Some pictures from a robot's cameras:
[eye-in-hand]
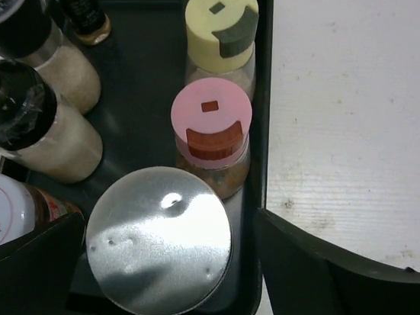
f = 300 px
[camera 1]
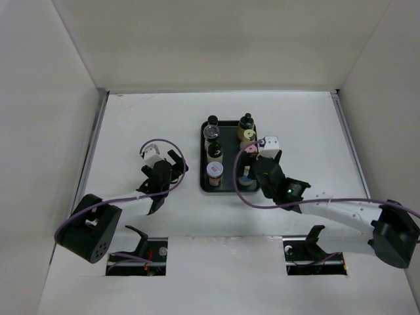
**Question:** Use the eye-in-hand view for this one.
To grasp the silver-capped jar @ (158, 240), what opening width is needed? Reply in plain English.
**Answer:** Something like 5.9 cm.

